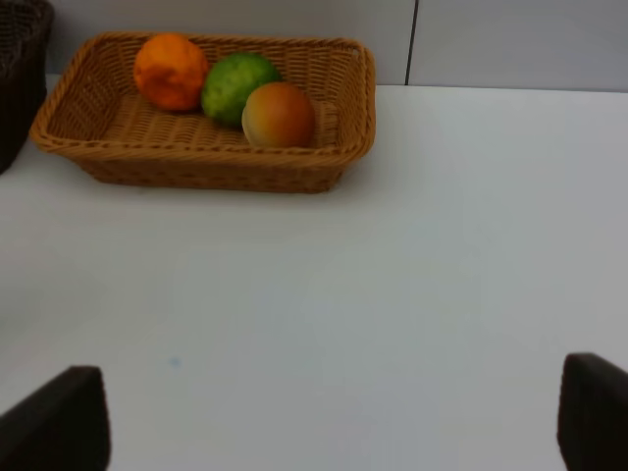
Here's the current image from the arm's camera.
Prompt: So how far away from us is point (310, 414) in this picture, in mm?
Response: Roughly 405mm

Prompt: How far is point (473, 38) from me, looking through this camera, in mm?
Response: Roughly 635mm

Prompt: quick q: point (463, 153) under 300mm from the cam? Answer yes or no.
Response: No

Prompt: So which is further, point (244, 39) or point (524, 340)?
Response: Point (244, 39)

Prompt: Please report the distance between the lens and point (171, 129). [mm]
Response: Roughly 607mm

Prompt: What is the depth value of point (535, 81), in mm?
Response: Roughly 669mm

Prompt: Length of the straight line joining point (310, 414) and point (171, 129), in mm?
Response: Roughly 340mm

